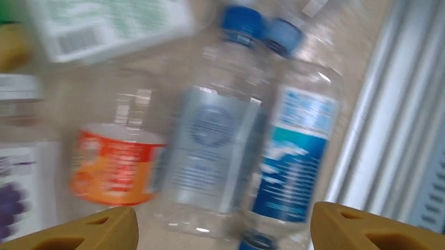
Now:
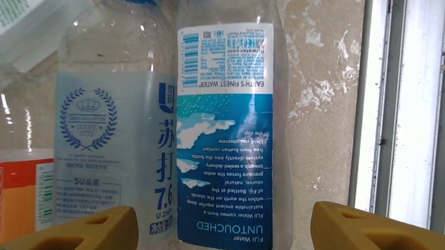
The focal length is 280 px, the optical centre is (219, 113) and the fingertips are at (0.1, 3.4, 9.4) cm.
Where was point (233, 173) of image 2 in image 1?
[299, 179]
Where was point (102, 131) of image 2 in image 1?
[220, 137]
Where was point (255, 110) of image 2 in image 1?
[319, 147]
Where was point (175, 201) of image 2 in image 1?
[250, 187]
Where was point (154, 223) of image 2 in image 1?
[236, 199]
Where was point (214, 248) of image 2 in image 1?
[272, 218]
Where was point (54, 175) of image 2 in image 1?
[172, 158]
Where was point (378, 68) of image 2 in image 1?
[360, 123]
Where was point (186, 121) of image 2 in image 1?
[276, 143]
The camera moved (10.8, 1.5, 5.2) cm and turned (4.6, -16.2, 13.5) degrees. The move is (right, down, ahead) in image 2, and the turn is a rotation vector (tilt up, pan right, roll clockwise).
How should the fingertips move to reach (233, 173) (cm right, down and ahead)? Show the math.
Same point in image 1: (299, 179)
Lens distortion: small
Without the rotation = (299, 179) rotated by (-4.6, 16.2, -13.5) degrees = (417, 180)
Parallax in x = 417 - 233 = 184 px
Pixels from centre = 417 - 219 = 198 px
Depth = (focal length * move right - pixels from centre * move ahead) / parallax = (280 * 10.8 - 198 * 5.2) / 184 = (3024 - 1029.6) / 184 = 1994.4 / 184 = 10.8 cm
Right of the camera = (x - centre x) * depth / focal length = (233 - 219) * 10.8 / 280 = 0.5 cm
Down from the camera = (y - centre y) * depth / focal length = (173 - 113) * 10.8 / 280 = 2.3 cm
From the fingertips = (right, down, depth) - fingertips = (0.5, 2.3, 10.8) - (0.1, 3.4, 9.4) = (0.4, -1.1, 1.4) cm
If I closed now, would that point be between the fingertips? no
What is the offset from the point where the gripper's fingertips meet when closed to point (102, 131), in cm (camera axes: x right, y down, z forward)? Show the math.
Same point in image 1: (220, 137)
Lens distortion: small
Without the rotation = (220, 137) rotated by (-4.6, 16.2, -13.5) degrees = (310, 151)
Parallax in x = 310 - 102 = 208 px
Pixels from centre = 310 - 219 = 91 px
Depth = (focal length * move right - pixels from centre * move ahead) / parallax = (280 * 10.8 - 91 * 5.2) / 208 = (3024 - 473.2) / 208 = 2550.8 / 208 = 12.3 cm
Right of the camera = (x - centre x) * depth / focal length = (102 - 219) * 12.3 / 280 = -5.1 cm
Down from the camera = (y - centre y) * depth / focal length = (131 - 113) * 12.3 / 280 = 0.8 cm
From the fingertips = (right, down, depth) - fingertips = (-5.1, 0.8, 12.3) - (0.1, 3.4, 9.4) = (-5.2, -2.6, 2.9) cm
If I closed now, would that point be between the fingertips? no
